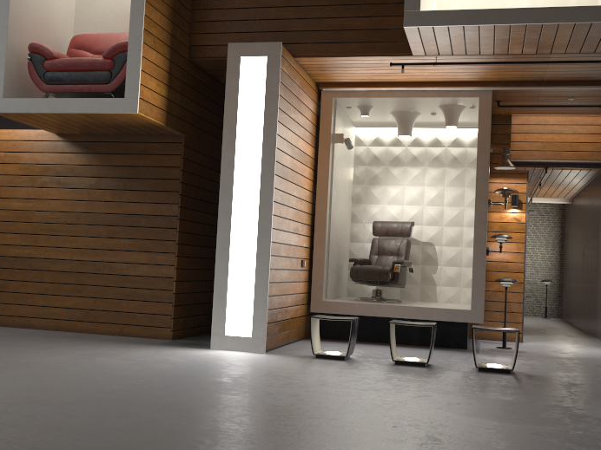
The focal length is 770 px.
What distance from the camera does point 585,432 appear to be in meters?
4.41

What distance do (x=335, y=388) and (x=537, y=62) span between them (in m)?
4.06

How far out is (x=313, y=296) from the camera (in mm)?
9194

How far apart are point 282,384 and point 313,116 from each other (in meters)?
4.31

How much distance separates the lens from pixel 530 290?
1776 centimetres

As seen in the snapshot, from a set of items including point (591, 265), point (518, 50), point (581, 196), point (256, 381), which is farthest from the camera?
point (581, 196)

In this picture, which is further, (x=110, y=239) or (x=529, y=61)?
(x=110, y=239)

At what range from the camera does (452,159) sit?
10555 millimetres

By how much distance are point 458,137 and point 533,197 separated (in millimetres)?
5824

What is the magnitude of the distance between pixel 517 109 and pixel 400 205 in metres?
2.00

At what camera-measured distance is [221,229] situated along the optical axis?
767cm

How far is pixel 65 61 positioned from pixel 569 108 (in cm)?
622

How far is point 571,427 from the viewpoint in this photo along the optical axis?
14.8 ft

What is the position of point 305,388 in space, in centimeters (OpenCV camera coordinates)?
(3, 116, 544)

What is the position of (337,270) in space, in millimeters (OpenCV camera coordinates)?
(479, 598, 9994)

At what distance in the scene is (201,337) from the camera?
340 inches

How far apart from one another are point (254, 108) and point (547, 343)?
536 centimetres

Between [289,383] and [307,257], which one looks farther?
[307,257]

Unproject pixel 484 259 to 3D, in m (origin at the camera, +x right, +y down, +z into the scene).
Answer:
(2.09, 0.39, 8.75)

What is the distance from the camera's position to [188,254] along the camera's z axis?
338 inches

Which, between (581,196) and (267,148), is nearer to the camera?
(267,148)

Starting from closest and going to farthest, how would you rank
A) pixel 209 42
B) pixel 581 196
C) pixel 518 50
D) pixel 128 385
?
pixel 128 385 → pixel 518 50 → pixel 209 42 → pixel 581 196

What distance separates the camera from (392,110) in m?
9.86
